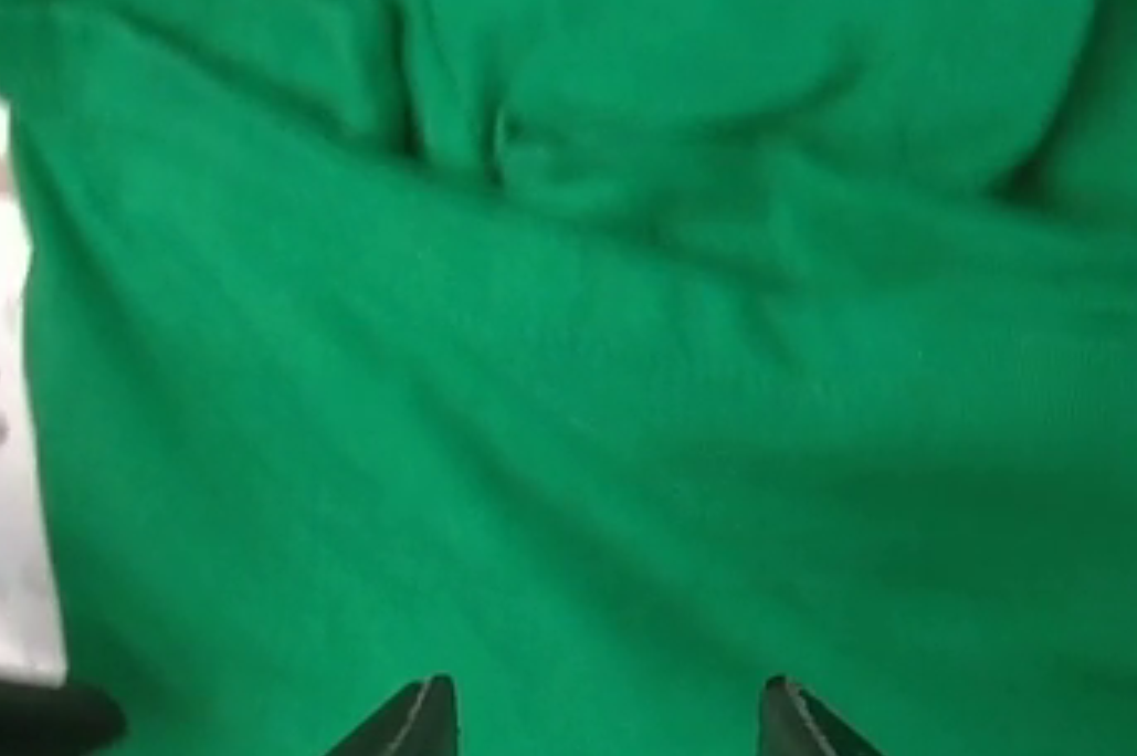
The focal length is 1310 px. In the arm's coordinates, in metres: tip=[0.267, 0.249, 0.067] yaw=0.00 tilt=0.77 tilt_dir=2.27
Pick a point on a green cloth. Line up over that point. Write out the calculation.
Green cloth: at (674, 223)
Going straight down, the gripper lands at: (777, 597)
Gap right in the image ≈ -0.016 m
Gap up in the image ≈ 0.051 m
Image right, in the arm's axes = (cos(yaw), sin(yaw)) = (cos(0.00), sin(0.00)) = (1.000, 0.000)
Image up, in the arm's axes = (-sin(yaw), cos(yaw)) = (0.000, 1.000)
Move = gap right × image right + gap up × image up = -0.016 × (1.000, 0.000) + 0.051 × (0.000, 1.000) = (-0.016, 0.051) m
New position = tip + move = (0.267, 0.249) + (-0.016, 0.051) = (0.251, 0.300) m
Distance to move = √((-0.016)² + 0.051²) = 0.053 m
Lined up before the move (within 0.02 m)? 0.053 ≥ 0.02, so no
